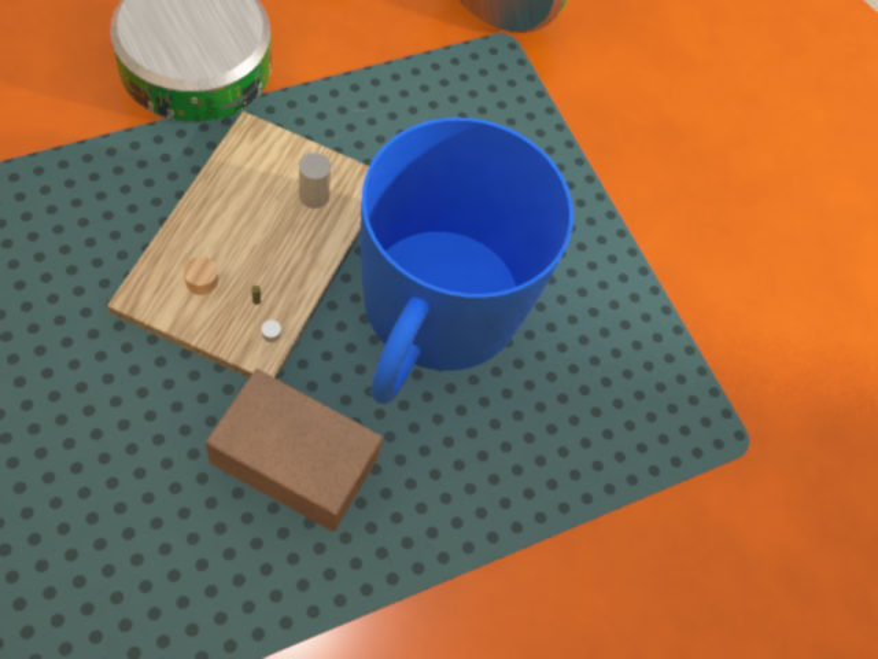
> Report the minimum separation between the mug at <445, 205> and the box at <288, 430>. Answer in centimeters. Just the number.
1.3
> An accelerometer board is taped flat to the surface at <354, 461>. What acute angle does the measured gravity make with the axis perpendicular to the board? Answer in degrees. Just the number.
0
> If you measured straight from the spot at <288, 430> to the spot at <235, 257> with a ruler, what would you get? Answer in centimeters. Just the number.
10.8
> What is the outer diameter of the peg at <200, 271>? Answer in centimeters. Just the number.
1.6
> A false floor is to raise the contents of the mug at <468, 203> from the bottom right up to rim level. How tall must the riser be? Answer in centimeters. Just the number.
8.7
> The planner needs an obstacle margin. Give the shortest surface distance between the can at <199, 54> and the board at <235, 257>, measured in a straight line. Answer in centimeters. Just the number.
0.3
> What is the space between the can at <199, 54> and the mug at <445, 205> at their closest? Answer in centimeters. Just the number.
11.2
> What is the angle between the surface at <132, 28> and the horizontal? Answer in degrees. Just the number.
0
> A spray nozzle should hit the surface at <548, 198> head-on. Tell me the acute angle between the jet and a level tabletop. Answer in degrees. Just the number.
3
